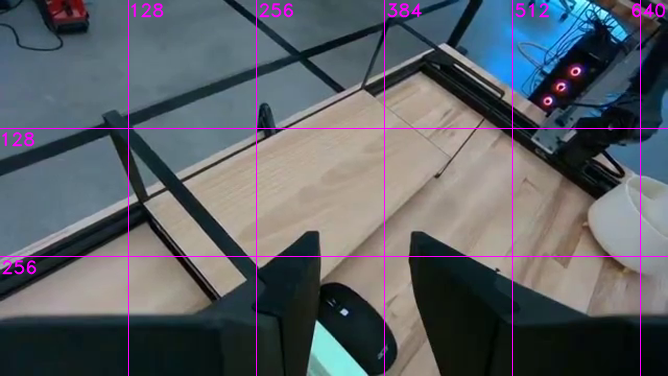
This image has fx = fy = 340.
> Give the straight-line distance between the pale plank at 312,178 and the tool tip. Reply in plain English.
376 mm, roughly.
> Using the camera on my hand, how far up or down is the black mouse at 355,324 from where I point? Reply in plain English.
That's 218 mm down, gripper frame.
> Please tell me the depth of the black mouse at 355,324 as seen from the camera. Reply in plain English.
It's roughly 384 mm from the lens.
